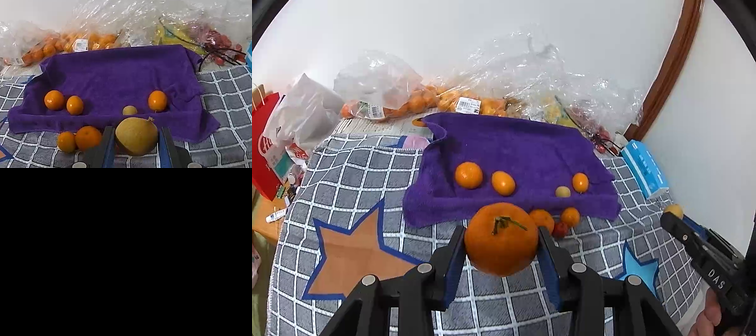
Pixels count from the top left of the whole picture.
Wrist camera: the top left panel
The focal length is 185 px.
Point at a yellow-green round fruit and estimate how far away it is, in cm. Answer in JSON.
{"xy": [136, 137], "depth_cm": 10.8}
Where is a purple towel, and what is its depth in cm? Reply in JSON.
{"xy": [118, 73], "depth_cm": 41.4}
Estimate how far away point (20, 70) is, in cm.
49.2
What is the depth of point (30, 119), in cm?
29.5
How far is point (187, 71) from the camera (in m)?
0.350
